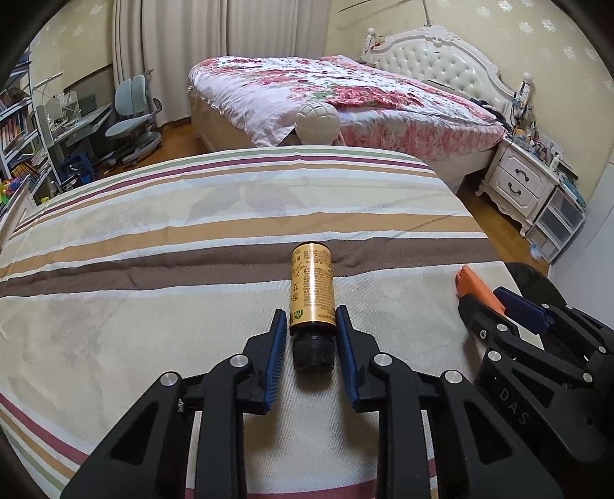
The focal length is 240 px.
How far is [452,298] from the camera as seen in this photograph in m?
0.14

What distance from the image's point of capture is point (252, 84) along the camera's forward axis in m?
0.59

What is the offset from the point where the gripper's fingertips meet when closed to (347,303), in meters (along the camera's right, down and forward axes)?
(0.022, -0.008, 0.006)

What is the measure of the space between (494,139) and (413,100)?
0.90 metres

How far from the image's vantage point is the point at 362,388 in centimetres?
6.8

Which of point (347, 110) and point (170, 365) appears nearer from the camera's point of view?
point (170, 365)

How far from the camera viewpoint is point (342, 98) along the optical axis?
1.636 ft

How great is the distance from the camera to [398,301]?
0.457 feet

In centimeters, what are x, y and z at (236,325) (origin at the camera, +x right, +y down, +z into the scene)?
(-4.1, 3.7, 12.3)

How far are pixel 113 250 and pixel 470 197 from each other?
1934 millimetres

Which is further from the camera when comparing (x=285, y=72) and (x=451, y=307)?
(x=285, y=72)

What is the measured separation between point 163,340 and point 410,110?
2.700ft

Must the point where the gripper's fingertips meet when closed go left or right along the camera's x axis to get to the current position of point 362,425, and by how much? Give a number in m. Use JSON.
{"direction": "right", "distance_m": 0.026}

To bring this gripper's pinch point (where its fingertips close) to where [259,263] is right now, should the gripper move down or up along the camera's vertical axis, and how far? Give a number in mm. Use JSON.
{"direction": "up", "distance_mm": 31}

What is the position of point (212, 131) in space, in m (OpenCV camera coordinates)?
(-0.599, -0.772, 1.204)

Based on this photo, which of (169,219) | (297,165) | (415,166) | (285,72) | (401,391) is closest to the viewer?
(401,391)

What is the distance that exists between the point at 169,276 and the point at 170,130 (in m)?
2.66

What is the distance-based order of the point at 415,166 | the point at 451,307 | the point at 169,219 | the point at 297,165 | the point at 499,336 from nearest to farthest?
the point at 499,336 < the point at 451,307 < the point at 169,219 < the point at 297,165 < the point at 415,166

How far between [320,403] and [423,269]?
0.379 feet

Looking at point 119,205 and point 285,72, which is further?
point 285,72

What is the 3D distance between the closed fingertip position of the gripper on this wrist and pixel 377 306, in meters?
0.04

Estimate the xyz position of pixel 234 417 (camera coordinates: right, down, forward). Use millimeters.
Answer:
(-21, 45, 53)

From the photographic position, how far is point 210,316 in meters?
0.12

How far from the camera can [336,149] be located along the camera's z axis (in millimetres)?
274

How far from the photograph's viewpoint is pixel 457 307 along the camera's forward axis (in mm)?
138

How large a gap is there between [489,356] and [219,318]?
5.43 inches

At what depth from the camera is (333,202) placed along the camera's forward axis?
19.8 cm
